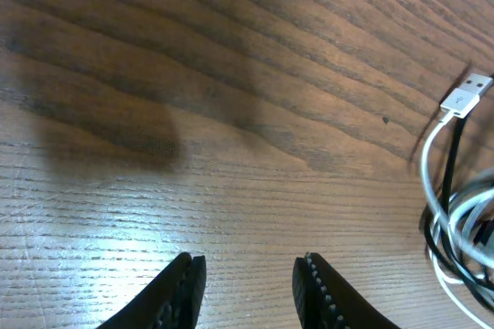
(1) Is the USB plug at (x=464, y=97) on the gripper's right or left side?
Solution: right
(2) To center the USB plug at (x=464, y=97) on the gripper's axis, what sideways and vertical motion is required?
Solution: Right by 0.126 m, up by 0.032 m.
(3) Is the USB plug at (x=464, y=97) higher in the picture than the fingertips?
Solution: Yes.
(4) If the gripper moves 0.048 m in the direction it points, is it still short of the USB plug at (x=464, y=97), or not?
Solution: Yes.
